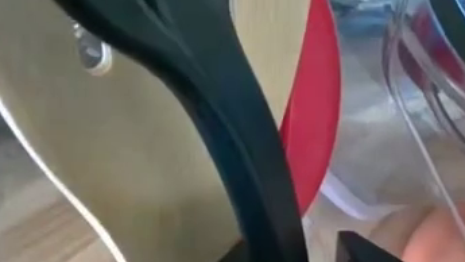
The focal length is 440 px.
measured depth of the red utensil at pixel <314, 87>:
12.5 cm.
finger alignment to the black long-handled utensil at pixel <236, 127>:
Left 1.5 cm, up 3.7 cm.
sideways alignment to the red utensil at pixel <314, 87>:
Right 0.4 cm.
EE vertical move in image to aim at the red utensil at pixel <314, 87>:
Up.
